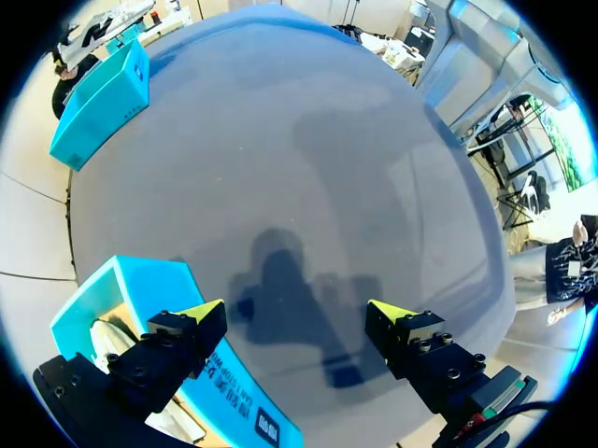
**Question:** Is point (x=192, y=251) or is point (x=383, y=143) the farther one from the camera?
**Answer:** point (x=383, y=143)

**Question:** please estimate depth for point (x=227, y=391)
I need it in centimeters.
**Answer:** 15.6 cm

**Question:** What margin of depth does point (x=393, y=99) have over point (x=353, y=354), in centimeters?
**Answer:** 9.7 cm

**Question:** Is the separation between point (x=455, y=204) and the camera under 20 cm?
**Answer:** no

